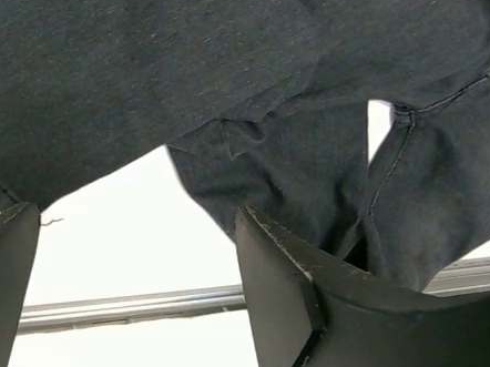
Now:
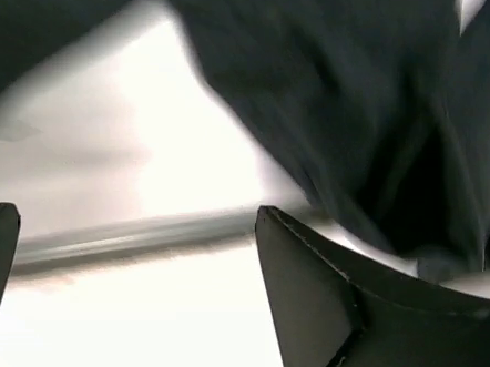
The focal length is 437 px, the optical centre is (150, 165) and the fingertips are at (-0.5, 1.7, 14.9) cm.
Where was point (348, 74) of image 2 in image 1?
[290, 186]
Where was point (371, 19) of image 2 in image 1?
[303, 149]
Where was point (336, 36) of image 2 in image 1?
[278, 159]
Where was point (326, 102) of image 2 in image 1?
[275, 205]
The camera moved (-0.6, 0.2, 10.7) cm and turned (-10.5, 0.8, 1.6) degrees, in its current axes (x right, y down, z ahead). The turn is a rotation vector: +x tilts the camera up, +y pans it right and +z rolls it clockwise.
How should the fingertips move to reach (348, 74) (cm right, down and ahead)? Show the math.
In image 1: (290, 186)
Lens distortion: small
With the camera's turn undone = (290, 186) rotated by (10.5, -0.8, -1.6) degrees = (284, 102)
Parallax in x = 284 − 348 = -64 px
Pixels from centre = 284 − 150 = 134 px
Depth = (focal length × move right − pixels from centre × move ahead) / parallax = (437 × (-0.6) − 134 × 10.7) / (-64) = (-262.2 − 1433.8) / (-64) = -1696 / (-64) = 26.5 cm
Right of the camera = (x − centre x) × depth / focal length = (348 − 150) × 26.5 / 437 = 12.0 cm
Down from the camera = (y − centre y) × depth / focal length = (74 − 165) × 26.5 / 437 = -5.5 cm
Offset = (right, down, depth) − fingertips = (12.0, -5.5, 26.5) − (-0.5, 1.7, 14.9) = (12.5, -7.2, 11.6) cm
Between the fingers? no
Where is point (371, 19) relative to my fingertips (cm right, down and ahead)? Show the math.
In image 1: (303, 149)
Lens distortion: small
With the camera's turn undone = (303, 149) rotated by (10.5, -0.8, -1.6) degrees = (298, 63)
Parallax in x = 298 − 371 = -73 px
Pixels from centre = 298 − 150 = 148 px
Depth = (focal length × move right − pixels from centre × move ahead) / parallax = (437 × (-0.6) − 148 × 10.7) / (-73) = (-262.2 − 1583.6) / (-73) = -1845.8 / (-73) = 25.3 cm
Right of the camera ≈ 13.1 cm
Down from the camera ≈ -8.5 cm
Offset = (right, down, depth) − fingertips = (13.1, -8.5, 25.3) − (-0.5, 1.7, 14.9) = (13.6, -10.2, 10.4) cm
Between the fingers? no
